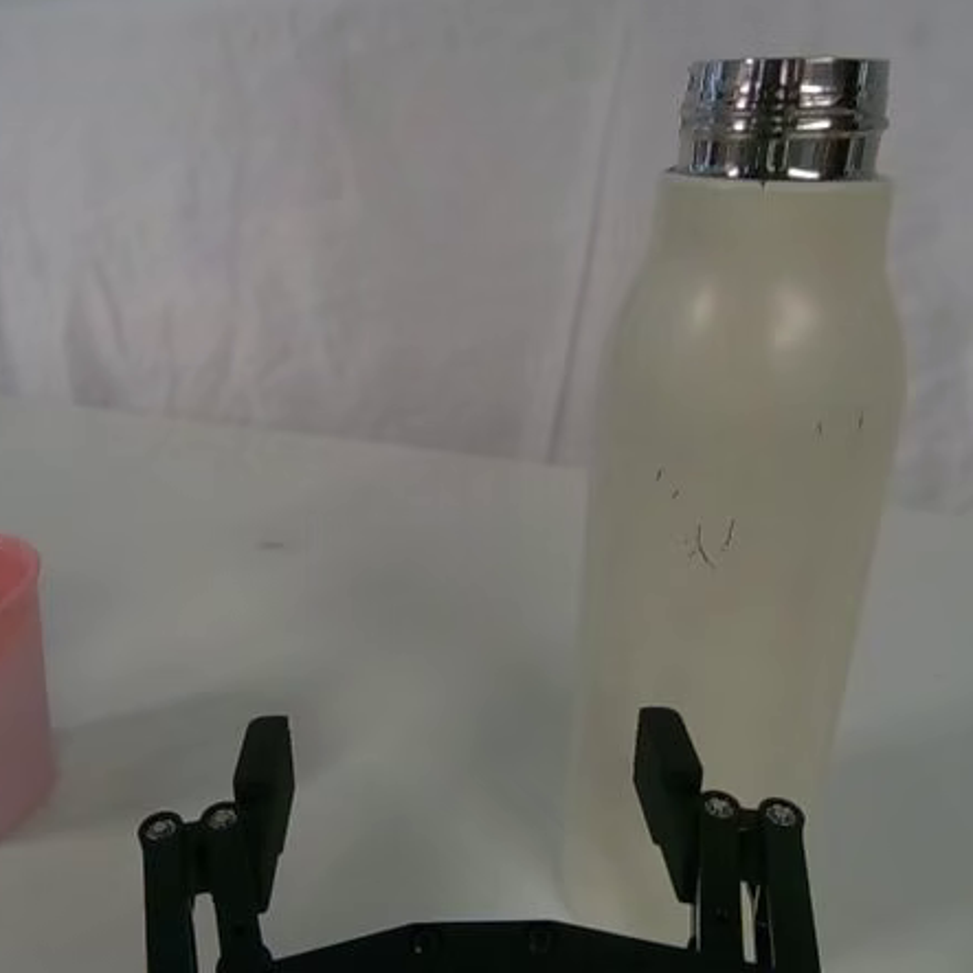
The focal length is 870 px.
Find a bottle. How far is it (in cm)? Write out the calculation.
Position in the image: (754, 389)
Edge pixels: (593, 468), (876, 520)
Span in the image = sqrt((876 - 593)**2 + (520 - 468)**2) = 288 px
True span ~ 6.1 cm
Distance = focal length * true span / span in the image = 870 * 6.1 / 288 = 18.4 cm
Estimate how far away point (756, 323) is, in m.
0.170
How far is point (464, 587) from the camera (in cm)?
42.6
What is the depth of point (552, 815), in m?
0.286
